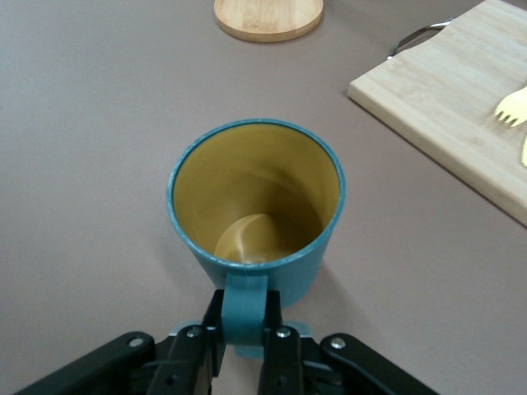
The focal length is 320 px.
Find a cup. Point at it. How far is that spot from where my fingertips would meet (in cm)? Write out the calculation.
Where the fingertips would meet: at (246, 321), depth ≈ 16.4 cm
Cup: at (257, 191), depth ≈ 21.3 cm
Forward = object depth − fingertip depth = 21.3 − 16.4 = 4.9 cm
Right of the fingertips ≈ 0.5 cm
Down from the fingertips ≈ -6.9 cm
Distance = √(forward² + right² + down²) = √(4.9² + 0.5² + (-6.9)²) = 8.5 cm
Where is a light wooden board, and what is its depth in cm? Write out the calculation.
Location: (262, 20)
Edges: (217, 20), (319, 20)
Apparent size = 319 − 217 = 102 px
Actual size ≈ 12.3 cm
Depth = focal length × actual size ÷ apparent size = 320 × 12.3 ÷ 102 = 38.6 cm
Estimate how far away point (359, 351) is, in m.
0.11
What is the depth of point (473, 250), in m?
0.23
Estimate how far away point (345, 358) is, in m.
0.10
